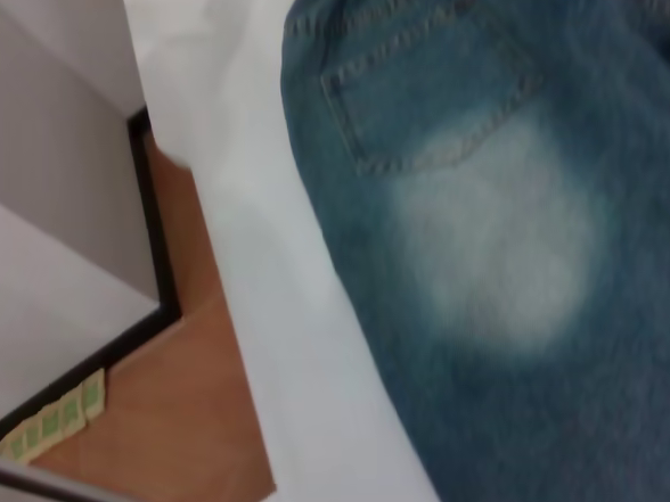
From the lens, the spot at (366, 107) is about 0.45 m away.
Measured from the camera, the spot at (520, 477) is 0.28 m away.
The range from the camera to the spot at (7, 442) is 1.74 m.
